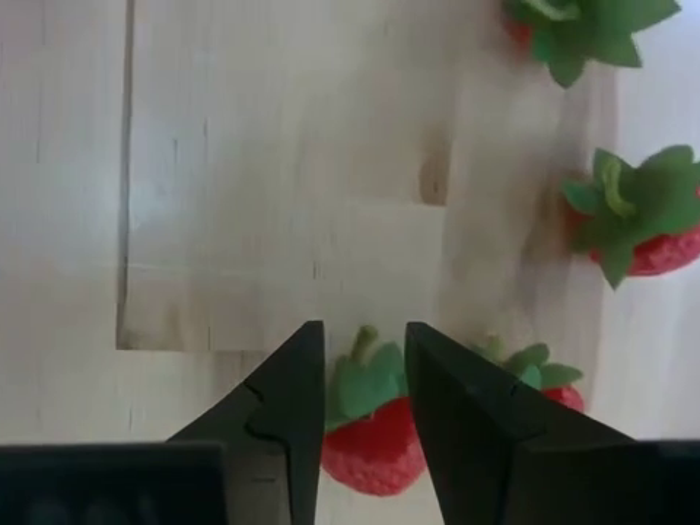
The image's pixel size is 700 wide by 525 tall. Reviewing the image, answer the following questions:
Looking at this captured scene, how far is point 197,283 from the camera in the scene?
0.415 feet

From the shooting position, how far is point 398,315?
14.1cm

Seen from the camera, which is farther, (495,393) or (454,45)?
(454,45)

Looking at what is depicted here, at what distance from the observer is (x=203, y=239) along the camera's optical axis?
0.413ft

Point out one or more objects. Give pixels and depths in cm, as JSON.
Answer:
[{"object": "strawberry", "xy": [372, 428], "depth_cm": 11.3}]

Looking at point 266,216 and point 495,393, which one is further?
point 266,216

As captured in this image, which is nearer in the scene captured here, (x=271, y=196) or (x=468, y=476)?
(x=468, y=476)

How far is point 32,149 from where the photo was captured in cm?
11.0

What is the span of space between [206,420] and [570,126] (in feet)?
0.435

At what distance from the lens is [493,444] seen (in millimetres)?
66

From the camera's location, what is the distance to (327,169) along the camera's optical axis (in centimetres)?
13.1

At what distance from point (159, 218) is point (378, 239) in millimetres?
60

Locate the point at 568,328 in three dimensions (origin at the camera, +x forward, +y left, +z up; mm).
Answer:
(152, -69, -21)

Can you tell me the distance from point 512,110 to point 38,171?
0.418 ft

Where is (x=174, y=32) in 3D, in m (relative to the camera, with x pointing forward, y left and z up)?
(0.116, 0.044, 0.057)

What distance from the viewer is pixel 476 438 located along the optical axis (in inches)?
2.81

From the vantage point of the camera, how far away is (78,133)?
0.114 meters

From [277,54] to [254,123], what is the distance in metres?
0.019
